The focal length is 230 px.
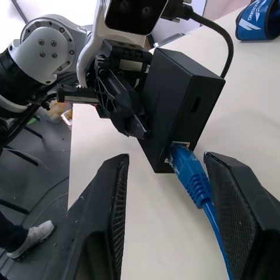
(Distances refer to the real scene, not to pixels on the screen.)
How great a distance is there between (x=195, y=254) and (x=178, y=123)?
12.8cm

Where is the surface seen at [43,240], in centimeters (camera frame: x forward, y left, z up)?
(102.0, 42.9, -44.5)

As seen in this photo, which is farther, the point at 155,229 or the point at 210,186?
the point at 155,229

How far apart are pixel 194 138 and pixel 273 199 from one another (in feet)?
0.212

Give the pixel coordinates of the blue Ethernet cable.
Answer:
(191, 175)

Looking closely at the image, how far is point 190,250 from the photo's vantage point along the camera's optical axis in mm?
193

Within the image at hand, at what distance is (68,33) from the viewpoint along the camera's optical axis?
0.743 ft

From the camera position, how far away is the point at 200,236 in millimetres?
199

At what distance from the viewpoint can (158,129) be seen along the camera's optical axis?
12.8 centimetres

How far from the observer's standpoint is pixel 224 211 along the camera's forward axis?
0.244ft

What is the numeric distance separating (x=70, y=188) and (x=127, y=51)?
215 millimetres

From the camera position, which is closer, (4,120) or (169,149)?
(169,149)

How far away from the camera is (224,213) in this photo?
2.92 inches

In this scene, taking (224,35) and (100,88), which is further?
(224,35)

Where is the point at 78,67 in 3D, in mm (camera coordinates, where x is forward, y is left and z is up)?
(192, 51, 61)

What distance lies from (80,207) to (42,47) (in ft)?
0.683

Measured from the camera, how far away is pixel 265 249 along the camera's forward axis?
58mm

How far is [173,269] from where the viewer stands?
0.186 meters
